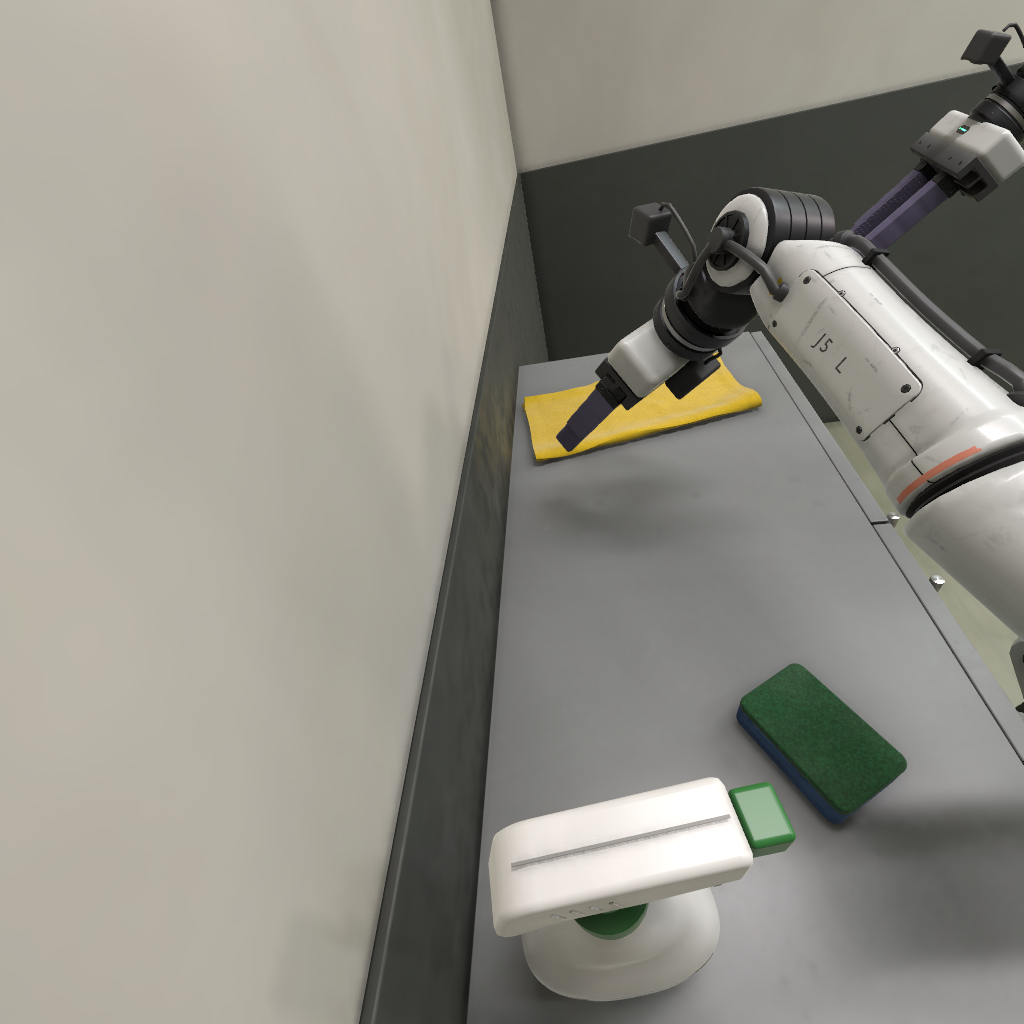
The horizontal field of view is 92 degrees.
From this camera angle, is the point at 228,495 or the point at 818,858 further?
the point at 818,858

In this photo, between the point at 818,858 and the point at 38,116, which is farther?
the point at 818,858

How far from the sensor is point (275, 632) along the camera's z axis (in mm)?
189

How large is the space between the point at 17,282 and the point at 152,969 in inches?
6.87

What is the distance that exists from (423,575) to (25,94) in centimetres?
27.9

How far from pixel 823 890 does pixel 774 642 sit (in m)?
0.185

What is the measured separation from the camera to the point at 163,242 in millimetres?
155

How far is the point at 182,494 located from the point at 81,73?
11.7 cm

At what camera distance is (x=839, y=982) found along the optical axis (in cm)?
29.9

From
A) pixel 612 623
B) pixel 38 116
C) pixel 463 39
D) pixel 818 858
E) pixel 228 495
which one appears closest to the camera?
pixel 38 116

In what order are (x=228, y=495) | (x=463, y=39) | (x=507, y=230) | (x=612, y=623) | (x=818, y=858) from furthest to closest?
(x=507, y=230) → (x=463, y=39) → (x=612, y=623) → (x=818, y=858) → (x=228, y=495)

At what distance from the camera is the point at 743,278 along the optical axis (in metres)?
0.321

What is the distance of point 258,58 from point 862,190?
1704 millimetres

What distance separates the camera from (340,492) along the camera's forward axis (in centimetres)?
24.8

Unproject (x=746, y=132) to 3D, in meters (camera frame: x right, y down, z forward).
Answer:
(0.607, -0.982, 1.273)

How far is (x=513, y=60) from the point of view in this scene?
120.4 centimetres

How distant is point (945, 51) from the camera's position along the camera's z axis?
3.789ft

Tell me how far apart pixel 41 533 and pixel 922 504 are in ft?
1.063

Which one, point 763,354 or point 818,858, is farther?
point 763,354

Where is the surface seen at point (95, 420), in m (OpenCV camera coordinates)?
(-0.109, -0.024, 0.128)

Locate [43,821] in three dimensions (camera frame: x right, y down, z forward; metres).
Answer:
(-0.103, 0.068, 0.108)

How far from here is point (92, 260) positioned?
13.2 cm

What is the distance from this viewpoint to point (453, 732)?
0.356 metres
